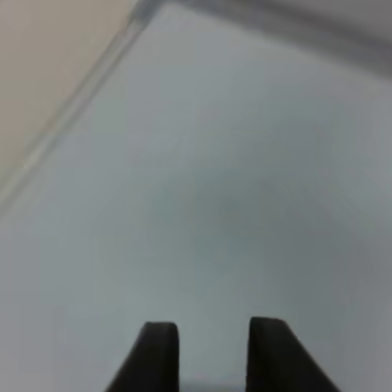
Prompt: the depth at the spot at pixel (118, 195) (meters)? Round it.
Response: Approximately 0.48 m.

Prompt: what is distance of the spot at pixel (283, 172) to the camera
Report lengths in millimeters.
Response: Close to 441 mm.

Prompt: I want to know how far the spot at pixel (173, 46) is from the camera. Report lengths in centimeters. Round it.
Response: Maybe 54 cm.

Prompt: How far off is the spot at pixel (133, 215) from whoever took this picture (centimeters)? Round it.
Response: It's roughly 47 cm from the lens.

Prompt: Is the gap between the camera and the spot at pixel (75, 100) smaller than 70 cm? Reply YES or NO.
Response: YES

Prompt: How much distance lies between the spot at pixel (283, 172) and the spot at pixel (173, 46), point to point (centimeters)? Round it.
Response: Approximately 16 cm.

